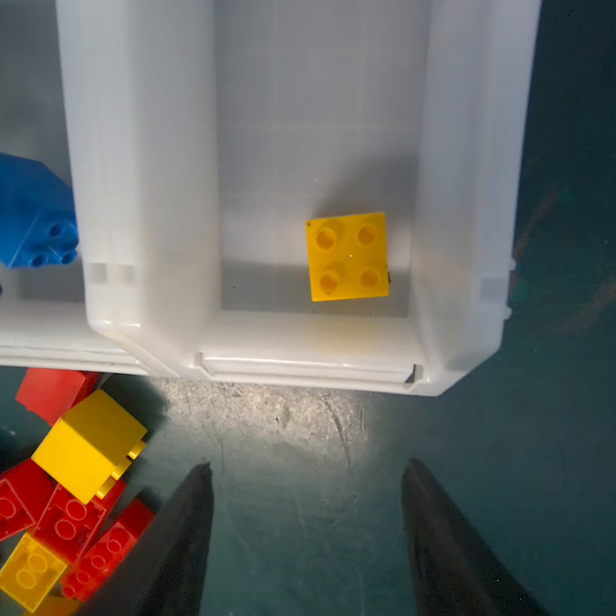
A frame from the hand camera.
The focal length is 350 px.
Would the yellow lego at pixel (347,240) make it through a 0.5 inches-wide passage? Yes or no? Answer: No
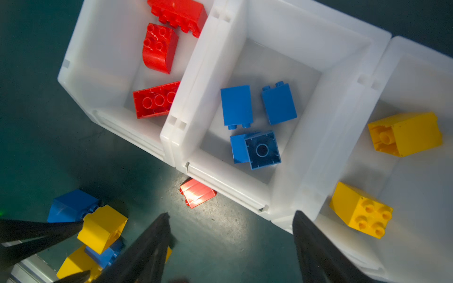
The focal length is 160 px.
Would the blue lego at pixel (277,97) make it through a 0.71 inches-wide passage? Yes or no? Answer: No
